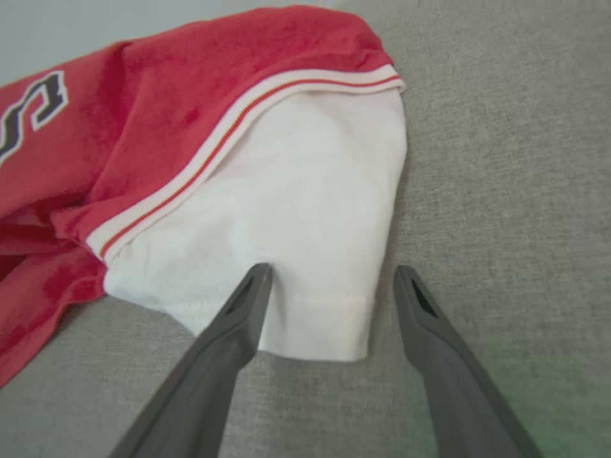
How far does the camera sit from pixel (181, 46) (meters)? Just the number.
0.152

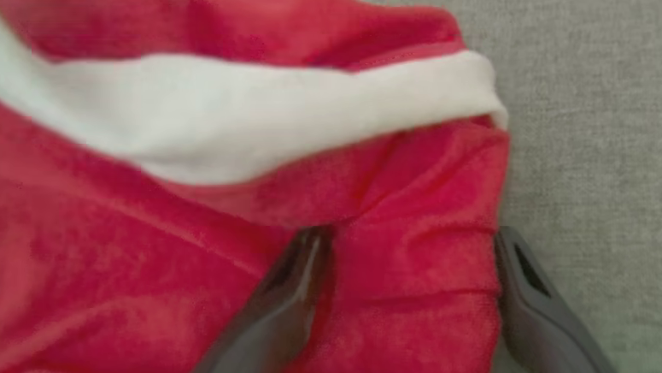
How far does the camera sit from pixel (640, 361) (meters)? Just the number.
0.069

